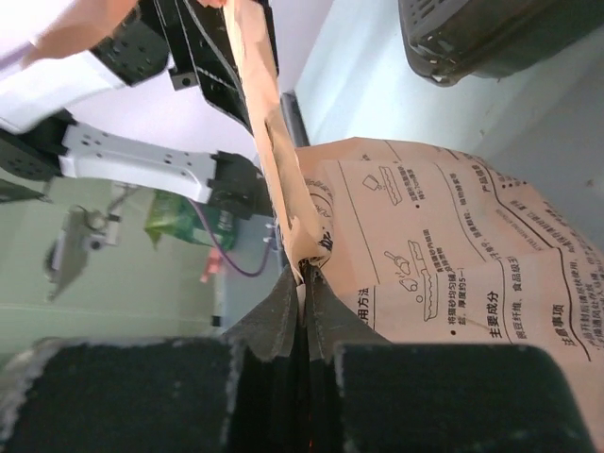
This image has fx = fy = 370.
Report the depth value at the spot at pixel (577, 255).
16.1 centimeters.
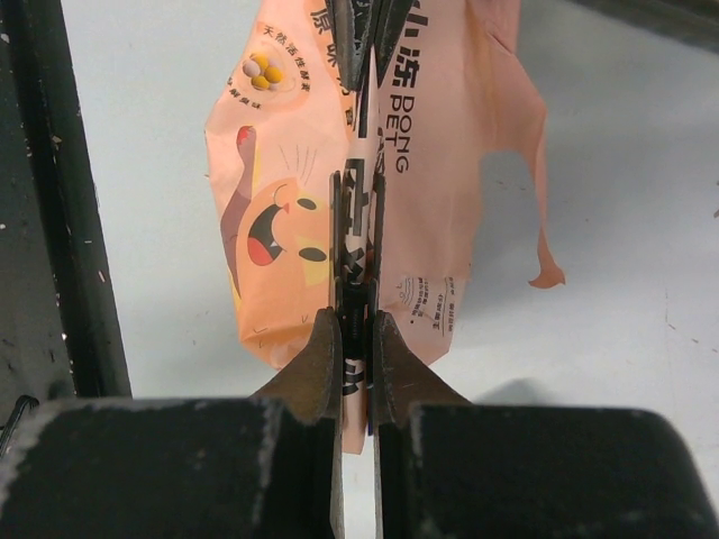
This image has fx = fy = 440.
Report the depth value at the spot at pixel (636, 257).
29.9 centimeters.
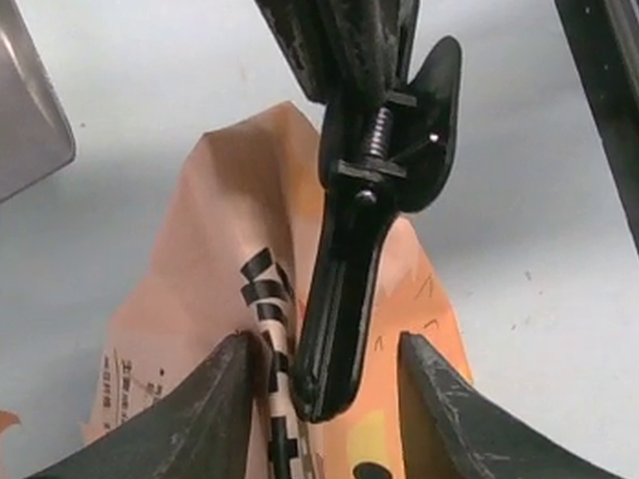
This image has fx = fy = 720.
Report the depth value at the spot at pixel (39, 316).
29.3 centimeters.
